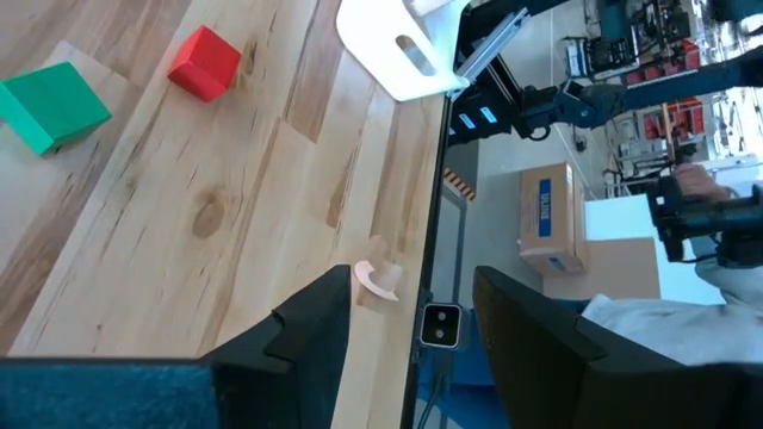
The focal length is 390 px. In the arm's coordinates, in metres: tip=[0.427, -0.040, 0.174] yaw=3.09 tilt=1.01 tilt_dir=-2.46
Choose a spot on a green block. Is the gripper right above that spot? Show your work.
Green block: pixel (54, 109)
Going straight down, the gripper lands at: (156, 302)
Gap right in the image ≈ -0.070 m
Gap up in the image ≈ 0.086 m
Image right, in the arm's axes = (cos(yaw), sin(yaw)) = (cos(3.09), sin(3.09)) = (-0.999, 0.052)
Image up, in the arm's axes = (-sin(yaw), cos(yaw)) = (-0.052, -0.999)
Move = gap right × image right + gap up × image up = -0.070 × (-0.999, 0.052) + 0.086 × (-0.052, -0.999) = (0.065, -0.090) m
Target = tip + move = (0.427, -0.040) + (0.065, -0.090) = (0.492, -0.130) m
Distance to move = √(0.065² + (-0.090)²) = 0.111 m
Lined up (within 0.02 m)? 0.111 ≥ 0.02, so no
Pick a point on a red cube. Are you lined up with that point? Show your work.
Red cube: pixel (203, 70)
Going straight down, the gripper lands at: (156, 302)
Gap right in the image ≈ -0.005 m (measured in the arm's xy plane; from this camera angle, the point appears right of the landing spot)
Gap up in the image ≈ 0.140 m
Image right, in the arm's axes = (cos(yaw), sin(yaw)) = (cos(3.09), sin(3.09)) = (-0.999, 0.052)
Image up, in the arm's axes = (-sin(yaw), cos(yaw)) = (-0.052, -0.999)
Move = gap right × image right + gap up × image up = -0.005 × (-0.999, 0.052) + 0.140 × (-0.052, -0.999) = (-0.002, -0.140) m
Target = tip + move = (0.427, -0.040) + (-0.002, -0.140) = (0.425, -0.180) m
Distance to move = √((-0.002)² + (-0.140)²) = 0.140 m
Lined up (within 0.02 m)? 0.140 ≥ 0.02, so no
